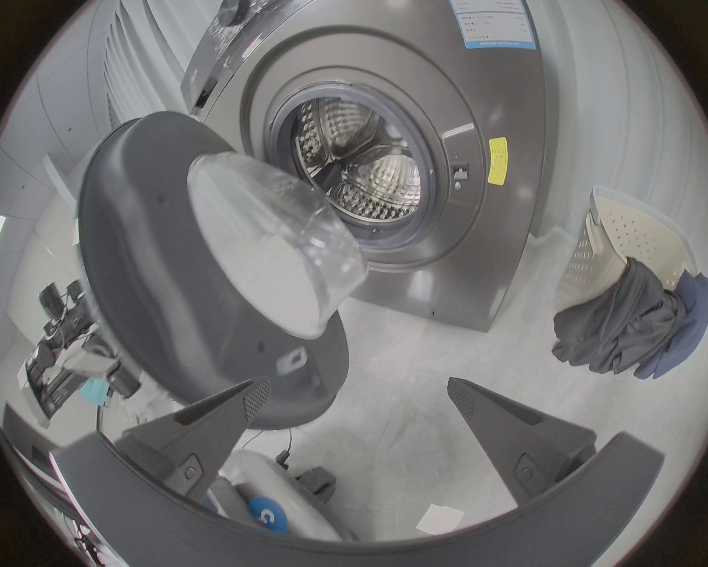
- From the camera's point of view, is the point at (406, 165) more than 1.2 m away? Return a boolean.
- false
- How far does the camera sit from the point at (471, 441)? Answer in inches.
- roughly 13.4 in
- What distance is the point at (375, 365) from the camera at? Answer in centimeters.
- roughly 56.7 cm
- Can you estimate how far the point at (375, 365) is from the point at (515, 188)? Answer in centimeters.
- roughly 55.6 cm
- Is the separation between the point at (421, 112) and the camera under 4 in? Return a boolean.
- false
